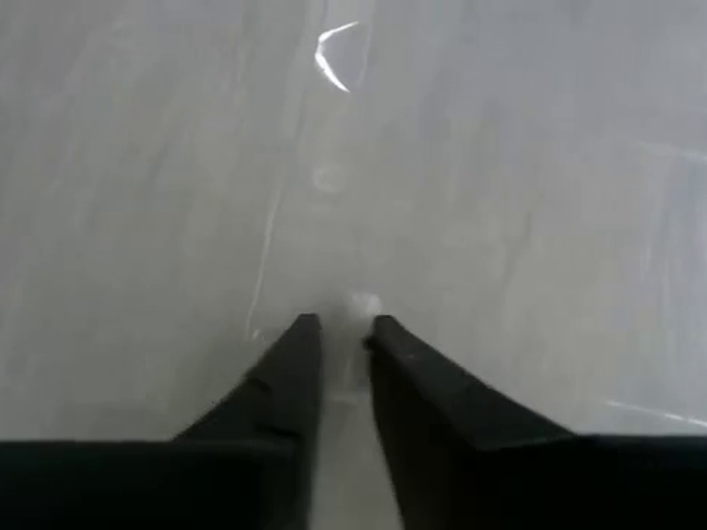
1. Say whether the tiny white Halloween decoration at pixel (358, 306) is located less than 10 in from the camera that shot this. (yes/no)
Yes.
2. Distance from the tiny white Halloween decoration at pixel (358, 306) to the spot at pixel (128, 140)?
The vector from the spot at pixel (128, 140) to the tiny white Halloween decoration at pixel (358, 306) has a length of 2.5 in.
3. Give the depth of the spot at pixel (117, 52) relative to the camera.
The spot at pixel (117, 52) sits 4.4 in from the camera.
